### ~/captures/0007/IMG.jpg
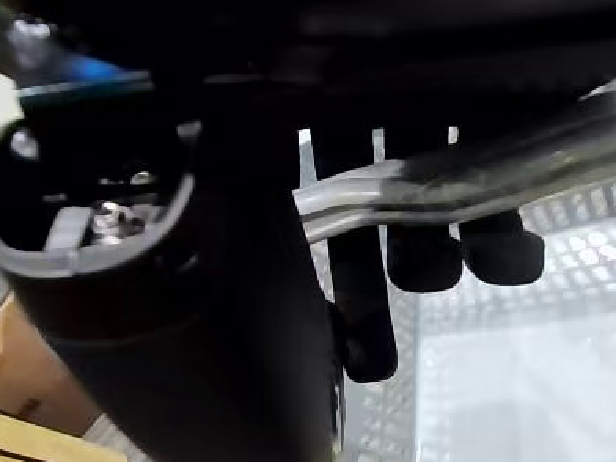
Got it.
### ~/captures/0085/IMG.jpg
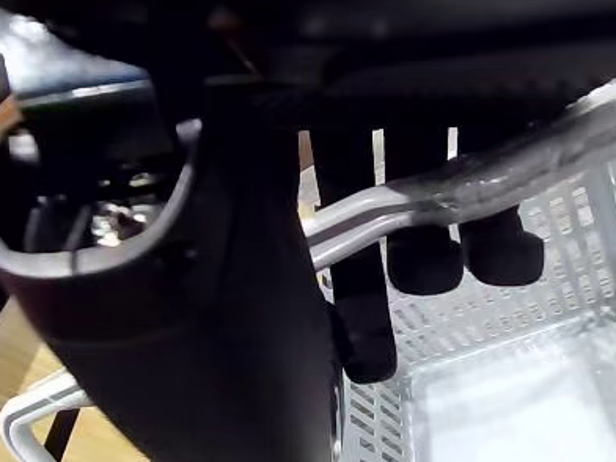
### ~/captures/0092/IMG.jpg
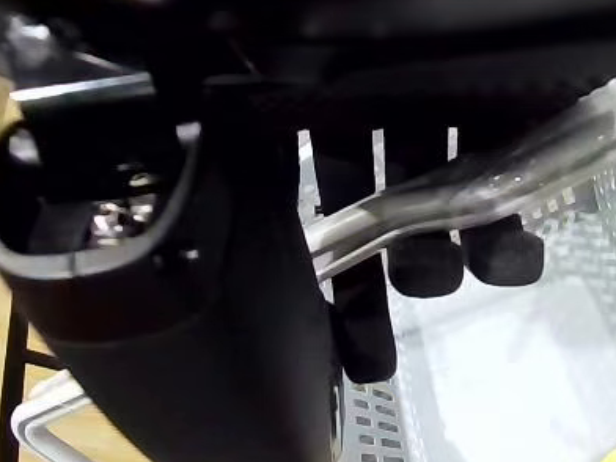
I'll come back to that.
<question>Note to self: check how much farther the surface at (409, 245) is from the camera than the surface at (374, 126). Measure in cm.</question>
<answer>Roughly 3.8 centimetres</answer>
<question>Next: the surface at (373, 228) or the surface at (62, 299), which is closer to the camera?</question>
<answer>The surface at (62, 299)</answer>
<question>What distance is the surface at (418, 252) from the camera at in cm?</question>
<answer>Roughly 10.7 centimetres</answer>
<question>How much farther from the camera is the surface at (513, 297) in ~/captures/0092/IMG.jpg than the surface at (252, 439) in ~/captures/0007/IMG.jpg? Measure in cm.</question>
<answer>29.6 centimetres</answer>
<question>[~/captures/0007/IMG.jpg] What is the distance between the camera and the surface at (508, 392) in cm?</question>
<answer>Roughly 33.3 centimetres</answer>
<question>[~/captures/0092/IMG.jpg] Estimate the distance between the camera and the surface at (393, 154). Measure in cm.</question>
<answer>Roughly 9.4 centimetres</answer>
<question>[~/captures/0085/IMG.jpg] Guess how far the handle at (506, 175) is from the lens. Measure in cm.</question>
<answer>Roughly 7.8 centimetres</answer>
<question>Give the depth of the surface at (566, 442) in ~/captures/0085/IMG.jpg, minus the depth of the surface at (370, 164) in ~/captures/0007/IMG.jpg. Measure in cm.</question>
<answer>21.9 centimetres</answer>
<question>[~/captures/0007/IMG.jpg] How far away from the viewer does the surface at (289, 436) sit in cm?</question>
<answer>Roughly 7.8 centimetres</answer>
